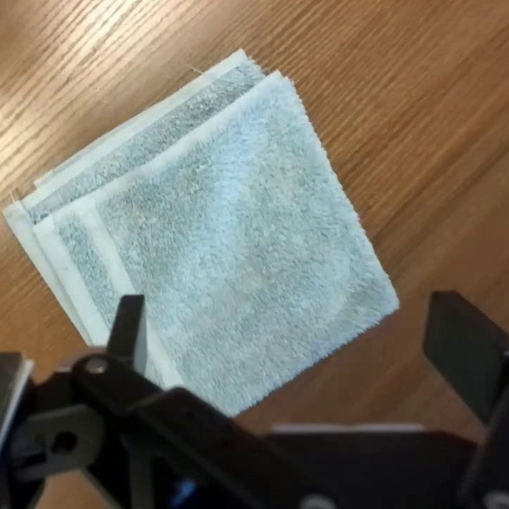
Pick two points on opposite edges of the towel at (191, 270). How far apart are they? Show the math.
Real size ≈ 18.5 cm
Edges: (81, 325), (344, 195)
Size in pixels = √((344 - 81)² + (325 - 195)²) = 293 px
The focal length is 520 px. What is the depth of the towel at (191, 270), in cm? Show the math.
Depth = focal length · real size / size in pixels = 520 · 18.5 / 293 = 32.8 cm
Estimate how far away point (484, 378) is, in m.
0.125
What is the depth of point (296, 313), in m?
0.334
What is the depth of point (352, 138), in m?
0.327
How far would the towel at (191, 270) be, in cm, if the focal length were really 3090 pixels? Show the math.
Depth = focal length · real size / size in pixels = 3090 · 18.5 / 293 = 195.1 cm
